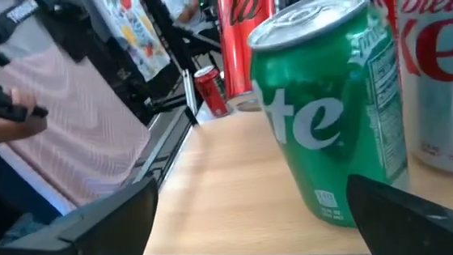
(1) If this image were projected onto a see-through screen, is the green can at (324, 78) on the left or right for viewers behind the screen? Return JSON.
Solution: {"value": "left"}
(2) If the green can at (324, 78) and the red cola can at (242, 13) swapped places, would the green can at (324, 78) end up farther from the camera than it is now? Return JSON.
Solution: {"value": "yes"}
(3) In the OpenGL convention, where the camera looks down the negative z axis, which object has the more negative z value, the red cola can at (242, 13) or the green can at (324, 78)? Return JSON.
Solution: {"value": "the red cola can"}
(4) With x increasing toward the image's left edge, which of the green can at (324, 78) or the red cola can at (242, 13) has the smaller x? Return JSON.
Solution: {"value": "the green can"}
